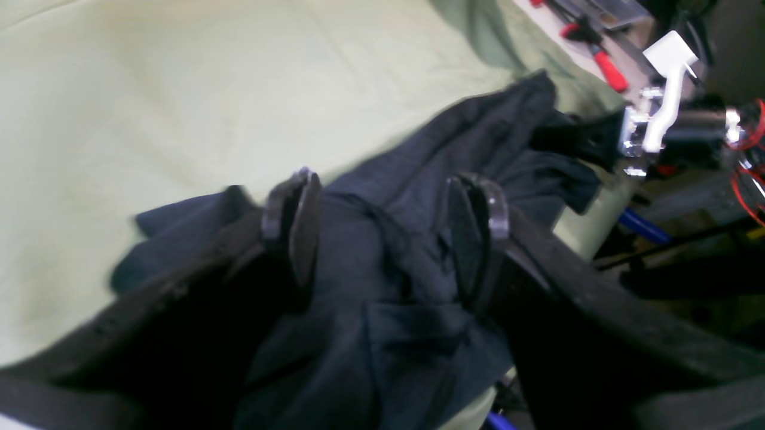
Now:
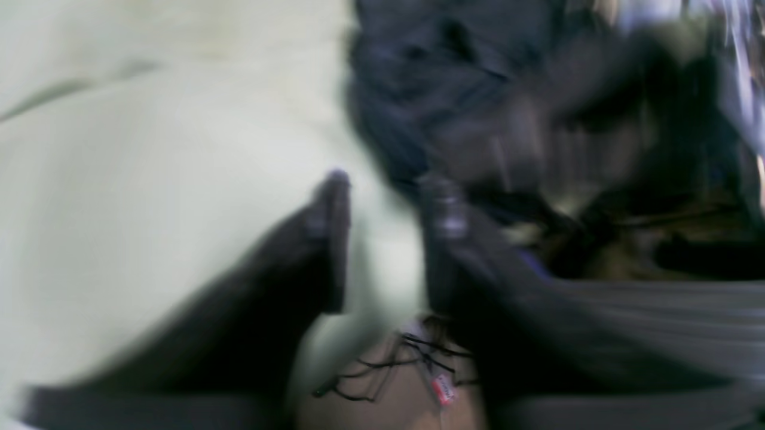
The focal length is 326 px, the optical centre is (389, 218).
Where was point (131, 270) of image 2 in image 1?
out of view
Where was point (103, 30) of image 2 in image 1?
out of view
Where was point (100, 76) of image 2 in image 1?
out of view
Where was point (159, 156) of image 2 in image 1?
out of view
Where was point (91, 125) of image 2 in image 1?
out of view
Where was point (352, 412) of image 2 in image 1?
out of view
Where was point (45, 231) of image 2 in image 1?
out of view
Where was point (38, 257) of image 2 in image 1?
out of view
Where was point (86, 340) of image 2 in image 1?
out of view
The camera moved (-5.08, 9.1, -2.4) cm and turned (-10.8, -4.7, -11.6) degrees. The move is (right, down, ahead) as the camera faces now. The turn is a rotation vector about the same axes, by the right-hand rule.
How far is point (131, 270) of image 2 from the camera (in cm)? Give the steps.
Same point in image 1: out of view, so can't triangulate
Estimated depth ≈ 19.0 cm
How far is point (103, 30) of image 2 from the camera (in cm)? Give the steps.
Same point in image 1: out of view, so can't triangulate
Estimated depth ≈ 20.2 cm
